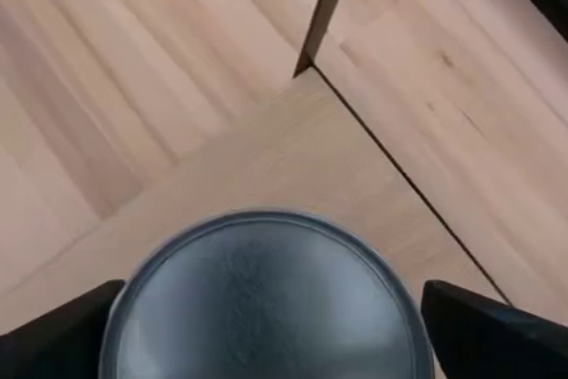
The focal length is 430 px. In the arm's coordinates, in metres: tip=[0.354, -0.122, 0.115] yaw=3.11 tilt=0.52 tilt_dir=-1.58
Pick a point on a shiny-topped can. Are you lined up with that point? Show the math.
Shiny-topped can: at (266, 350)
Where the gripper would land: (283, 294)
Gap right in the image ~ -0.006 m
Gap up in the image ~ -0.011 m
Image right, in the arm's axes = (cos(yaw), sin(yaw)) = (cos(3.11), sin(3.11)) = (-1.000, 0.032)
Image up, in the arm's axes = (-sin(yaw), cos(yaw)) = (-0.032, -1.000)
Move = gap right * image right + gap up * image up = -0.006 * (-1.000, 0.032) + (-0.011) * (-0.032, -1.000) = (0.006, 0.011) m
New position = tip + move = (0.354, -0.122) + (0.006, 0.011) = (0.360, -0.111) m
Distance to move = sqrt(0.006**2 + 0.011**2) = 0.013 m
Lined up (within 0.02 m)? 0.013 < 0.02, so yes
